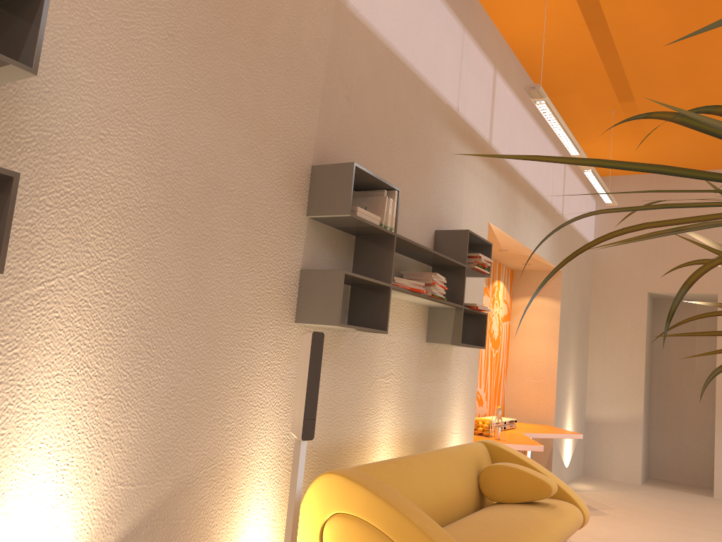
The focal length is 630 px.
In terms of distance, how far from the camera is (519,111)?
6.05 meters

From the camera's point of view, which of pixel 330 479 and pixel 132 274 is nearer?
pixel 132 274

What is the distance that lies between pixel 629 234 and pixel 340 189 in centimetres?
711

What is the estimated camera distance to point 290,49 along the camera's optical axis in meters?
2.97

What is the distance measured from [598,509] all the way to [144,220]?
604 cm

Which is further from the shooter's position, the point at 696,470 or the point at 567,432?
the point at 696,470

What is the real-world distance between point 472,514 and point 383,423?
0.75 m

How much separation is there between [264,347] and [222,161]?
851 mm

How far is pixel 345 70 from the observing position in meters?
3.39

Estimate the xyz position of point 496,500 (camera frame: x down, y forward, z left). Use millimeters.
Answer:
(1450, 3961, -860)

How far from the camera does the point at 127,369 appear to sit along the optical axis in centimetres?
221

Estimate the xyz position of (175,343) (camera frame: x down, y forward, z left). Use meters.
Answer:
(0.28, 2.39, 0.71)

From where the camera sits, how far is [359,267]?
345 cm

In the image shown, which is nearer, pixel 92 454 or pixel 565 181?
pixel 92 454

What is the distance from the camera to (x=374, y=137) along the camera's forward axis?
12.0ft

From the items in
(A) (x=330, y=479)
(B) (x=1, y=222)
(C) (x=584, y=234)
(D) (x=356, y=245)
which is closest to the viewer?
(B) (x=1, y=222)

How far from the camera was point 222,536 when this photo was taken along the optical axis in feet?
8.61

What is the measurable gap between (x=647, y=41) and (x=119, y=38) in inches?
190

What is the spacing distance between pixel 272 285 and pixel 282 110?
0.82 metres

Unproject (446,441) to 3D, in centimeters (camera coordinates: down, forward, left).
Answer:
(126, 463, -63)

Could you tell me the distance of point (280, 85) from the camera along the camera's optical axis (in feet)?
9.55

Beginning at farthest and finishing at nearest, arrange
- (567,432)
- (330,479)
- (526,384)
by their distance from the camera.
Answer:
1. (526,384)
2. (567,432)
3. (330,479)

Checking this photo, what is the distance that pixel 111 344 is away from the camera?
215cm
